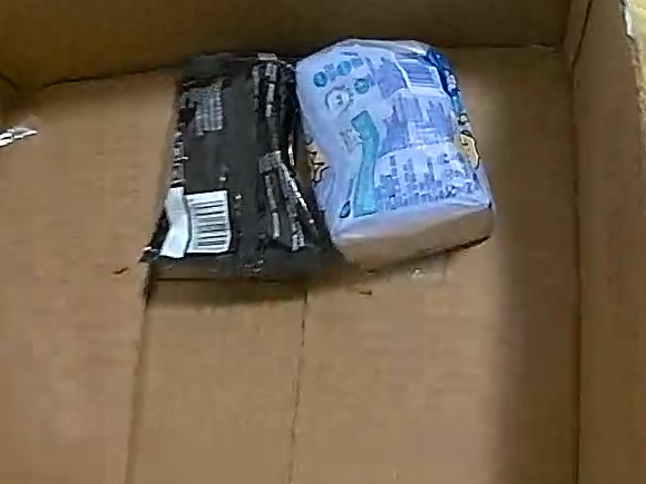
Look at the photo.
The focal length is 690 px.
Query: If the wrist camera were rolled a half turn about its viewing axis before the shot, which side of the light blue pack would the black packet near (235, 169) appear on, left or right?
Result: Right.
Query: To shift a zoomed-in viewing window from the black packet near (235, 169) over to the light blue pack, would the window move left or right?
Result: Right.
